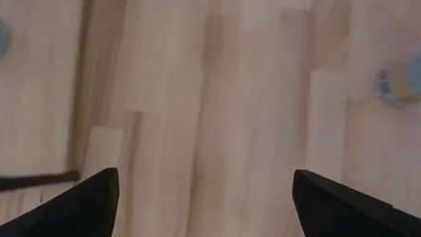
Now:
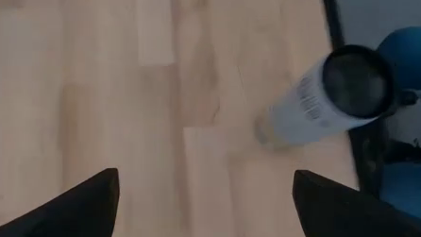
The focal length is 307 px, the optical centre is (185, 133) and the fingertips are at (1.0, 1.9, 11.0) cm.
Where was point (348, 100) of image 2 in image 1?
out of view
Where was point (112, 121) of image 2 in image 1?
[250, 55]
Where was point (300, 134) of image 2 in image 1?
out of view
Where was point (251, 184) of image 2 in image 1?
[364, 131]
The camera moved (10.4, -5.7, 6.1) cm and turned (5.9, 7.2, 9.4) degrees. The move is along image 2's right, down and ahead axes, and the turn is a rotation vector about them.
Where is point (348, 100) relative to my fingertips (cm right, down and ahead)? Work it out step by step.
Same point in image 1: out of view, so can't triangulate
Depth by eye ≈ 21.8 cm
Right of the camera = (x - centre x) * depth / focal length = (348 - 185) * 21.8 / 307 = 11.6 cm
Down from the camera = (y - centre y) * depth / focal length = (100 - 133) * 21.8 / 307 = -2.3 cm
From the fingertips = (right, down, depth) - fingertips = (11.6, -2.3, 21.8) - (1.0, 1.9, 11.0) = (10.6, -4.2, 10.8) cm
Between the fingers? no
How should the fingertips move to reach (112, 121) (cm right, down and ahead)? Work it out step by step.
Same point in image 1: (250, 55)
Lens distortion: small
Corrected for the turn = (250, 55) rotated by (-5.9, -7.2, -9.4) degrees = (199, 83)
Disparity in x = 199 - 112 = 87 px
Pixels from centre = 199 - 185 = 14 px
Depth = (focal length * move right - pixels from centre * move ahead) / disparity = (307 * 10.4 - 14 * 6.1) / 87 = (3192.8 - 85.4) / 87 = 3107.4 / 87 = 35.7 cm
Right of the camera = (x - centre x) * depth / focal length = (112 - 185) * 35.7 / 307 = -8.5 cm
Down from the camera = (y - centre y) * depth / focal length = (121 - 133) * 35.7 / 307 = -1.4 cm
From the fingertips = (right, down, depth) - fingertips = (-8.5, -1.4, 35.7) - (1.0, 1.9, 11.0) = (-9.5, -3.3, 24.7) cm
Between the fingers? no
